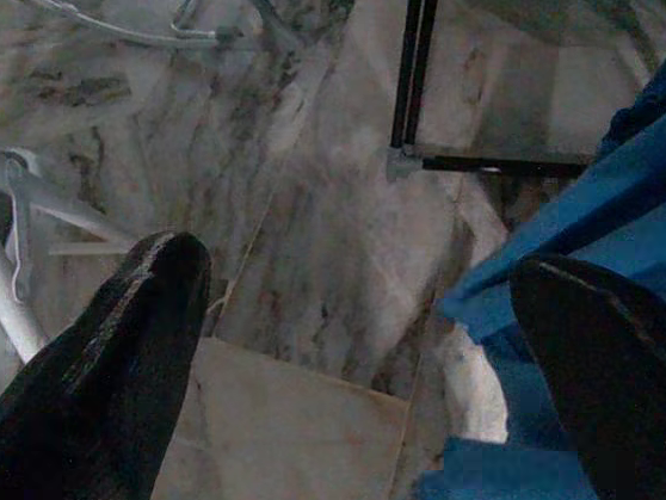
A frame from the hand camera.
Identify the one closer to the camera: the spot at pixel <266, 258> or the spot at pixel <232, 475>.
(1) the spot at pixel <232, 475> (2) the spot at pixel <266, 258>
(1) the spot at pixel <232, 475>
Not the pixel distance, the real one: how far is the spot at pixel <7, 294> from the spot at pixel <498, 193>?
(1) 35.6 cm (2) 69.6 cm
(2) 69.6 cm
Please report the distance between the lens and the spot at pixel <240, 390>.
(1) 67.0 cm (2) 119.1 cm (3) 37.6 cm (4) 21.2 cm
(1) 67.0 cm
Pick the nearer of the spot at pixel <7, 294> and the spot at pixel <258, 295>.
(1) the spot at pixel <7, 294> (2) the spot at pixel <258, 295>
(1) the spot at pixel <7, 294>
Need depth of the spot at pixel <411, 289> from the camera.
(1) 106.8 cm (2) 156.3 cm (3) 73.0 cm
(3) 73.0 cm
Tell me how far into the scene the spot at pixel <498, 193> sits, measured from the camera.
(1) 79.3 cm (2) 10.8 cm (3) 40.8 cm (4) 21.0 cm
(1) 79.3 cm
